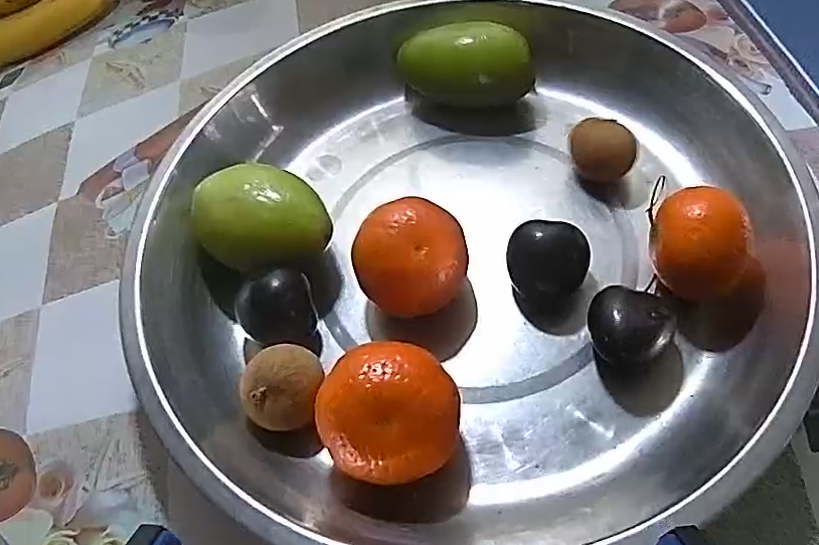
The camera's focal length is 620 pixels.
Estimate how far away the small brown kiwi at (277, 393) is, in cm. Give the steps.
True size ≈ 2.7 cm
Opposite edges: (268, 430), (290, 342)
Apparent size = √((290 - 268)² + (430 - 342)²) = 91 px
Distance from the camera = focal length · true size / apparent size = 620 · 2.7 / 91 = 18.4 cm
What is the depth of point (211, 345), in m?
0.200
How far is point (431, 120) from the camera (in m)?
0.242
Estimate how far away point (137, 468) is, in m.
0.195
